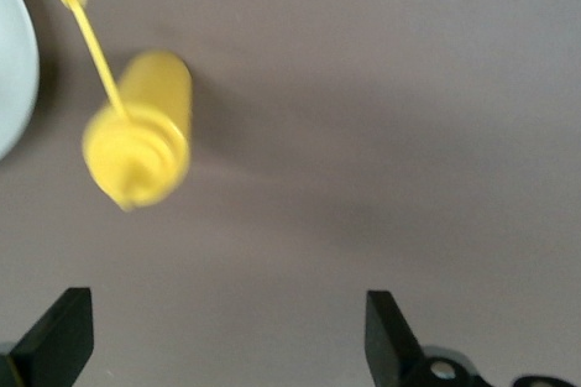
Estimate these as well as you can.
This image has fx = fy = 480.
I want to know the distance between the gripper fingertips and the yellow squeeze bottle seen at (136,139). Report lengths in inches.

3.5 inches.

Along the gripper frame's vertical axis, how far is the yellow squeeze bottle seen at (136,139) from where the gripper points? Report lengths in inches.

1.9 inches up.

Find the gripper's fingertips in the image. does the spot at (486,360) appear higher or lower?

Lower.

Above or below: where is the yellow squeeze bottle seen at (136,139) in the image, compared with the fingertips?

Above.

